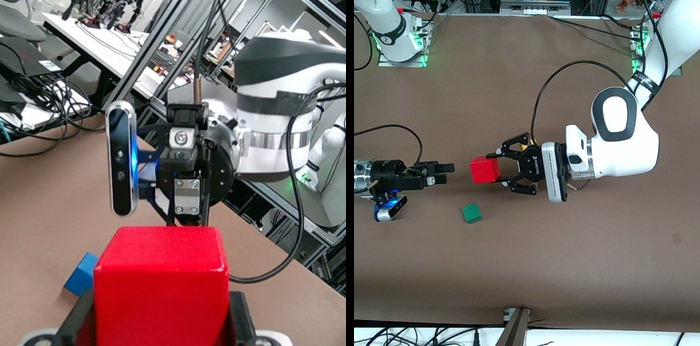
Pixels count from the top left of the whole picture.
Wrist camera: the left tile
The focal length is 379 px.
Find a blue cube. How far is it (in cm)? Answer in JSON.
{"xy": [81, 274], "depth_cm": 61.5}
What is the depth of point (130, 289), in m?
0.141
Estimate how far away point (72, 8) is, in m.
2.303
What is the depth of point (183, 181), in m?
0.377
